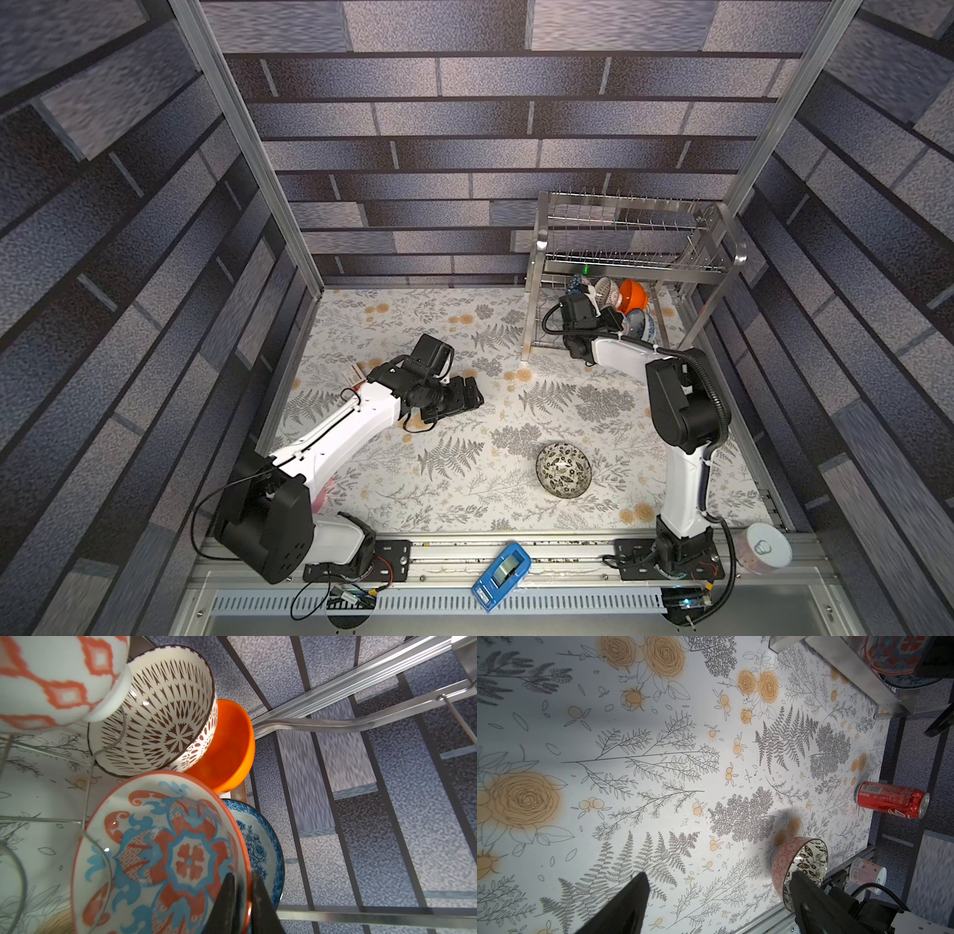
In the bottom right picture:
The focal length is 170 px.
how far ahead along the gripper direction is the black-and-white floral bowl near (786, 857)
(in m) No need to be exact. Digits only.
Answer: 0.12
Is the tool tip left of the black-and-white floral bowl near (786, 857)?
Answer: Yes.
